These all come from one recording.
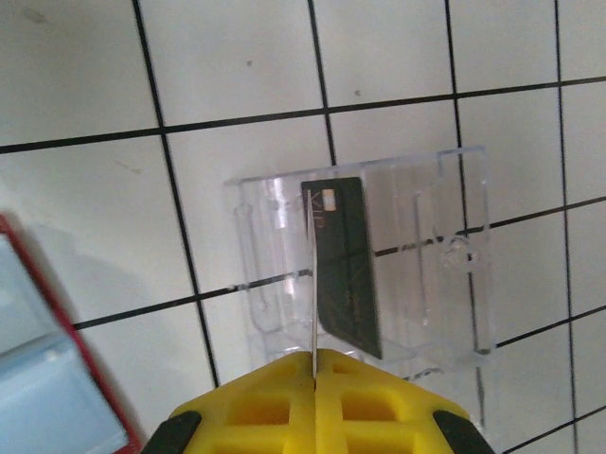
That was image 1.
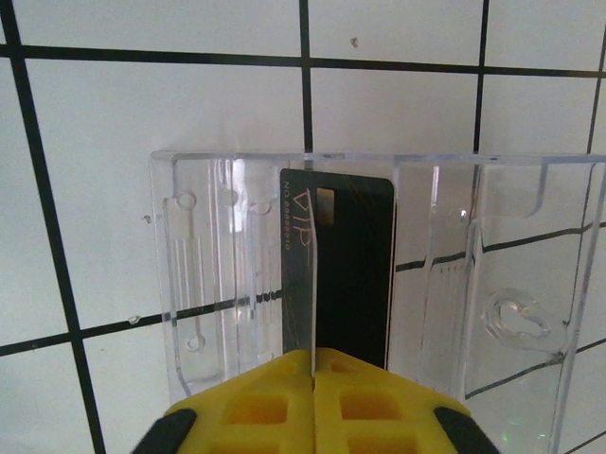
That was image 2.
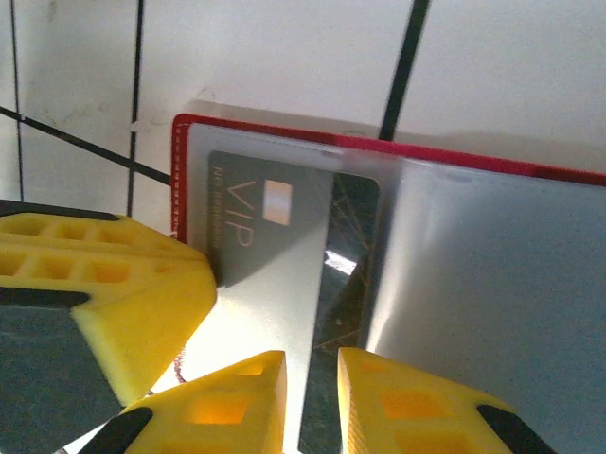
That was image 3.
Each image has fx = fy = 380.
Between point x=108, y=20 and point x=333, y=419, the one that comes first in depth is point x=333, y=419.
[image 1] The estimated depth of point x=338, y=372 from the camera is 8 centimeters.
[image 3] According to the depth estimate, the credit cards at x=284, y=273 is 10 centimeters from the camera.
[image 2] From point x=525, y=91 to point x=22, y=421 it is 28 centimeters.
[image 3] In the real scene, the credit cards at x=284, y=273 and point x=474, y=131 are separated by 6 centimeters, point to point.
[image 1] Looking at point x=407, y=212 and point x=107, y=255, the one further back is point x=407, y=212.
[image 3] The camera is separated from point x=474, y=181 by 7 centimeters.
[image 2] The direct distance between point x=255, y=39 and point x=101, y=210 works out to 9 centimeters.
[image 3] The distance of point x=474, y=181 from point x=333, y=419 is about 7 centimeters.
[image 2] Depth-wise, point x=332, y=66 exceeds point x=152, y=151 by 2 centimeters.
